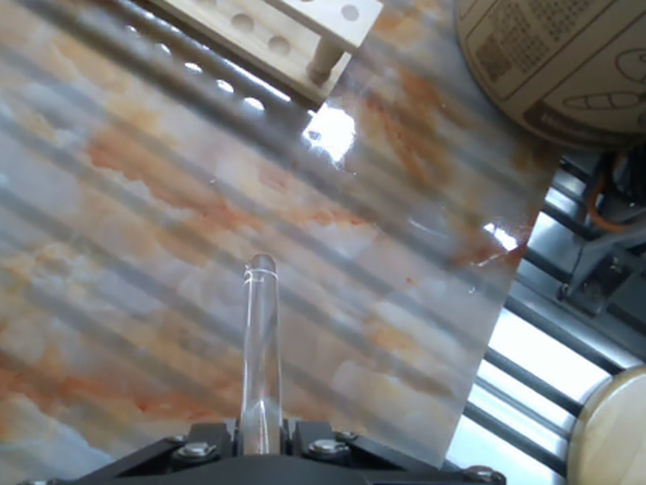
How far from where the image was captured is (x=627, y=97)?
444 mm

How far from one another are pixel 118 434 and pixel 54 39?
0.835ft

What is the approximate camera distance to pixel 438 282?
0.468 meters

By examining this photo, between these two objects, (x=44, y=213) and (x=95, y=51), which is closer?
(x=44, y=213)

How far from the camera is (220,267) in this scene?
0.429 meters

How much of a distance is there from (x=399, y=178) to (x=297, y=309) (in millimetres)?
120

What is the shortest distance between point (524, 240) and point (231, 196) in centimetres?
21.1

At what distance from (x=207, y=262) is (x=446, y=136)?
199 millimetres

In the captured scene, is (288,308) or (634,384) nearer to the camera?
(288,308)

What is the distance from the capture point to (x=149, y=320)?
40.9 cm

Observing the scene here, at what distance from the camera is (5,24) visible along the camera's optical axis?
1.406 ft

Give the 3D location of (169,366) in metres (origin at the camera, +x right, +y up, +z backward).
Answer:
(-0.093, -0.075, -0.405)

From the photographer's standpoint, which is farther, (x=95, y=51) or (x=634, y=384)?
(x=634, y=384)

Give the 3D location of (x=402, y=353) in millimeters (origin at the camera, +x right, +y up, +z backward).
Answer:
(52, -72, -449)

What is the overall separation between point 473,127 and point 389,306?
153mm

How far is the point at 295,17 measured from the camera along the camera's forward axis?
1.318ft

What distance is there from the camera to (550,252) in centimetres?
50.0

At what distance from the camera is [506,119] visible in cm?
51.7

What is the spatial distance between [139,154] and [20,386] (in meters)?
0.158

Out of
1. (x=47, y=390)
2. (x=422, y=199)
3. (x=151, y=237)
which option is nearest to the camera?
(x=47, y=390)

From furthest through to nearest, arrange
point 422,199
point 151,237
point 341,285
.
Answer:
point 422,199 > point 341,285 > point 151,237

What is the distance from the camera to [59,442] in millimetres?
378

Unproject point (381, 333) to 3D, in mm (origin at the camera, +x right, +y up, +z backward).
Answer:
(38, -59, -448)
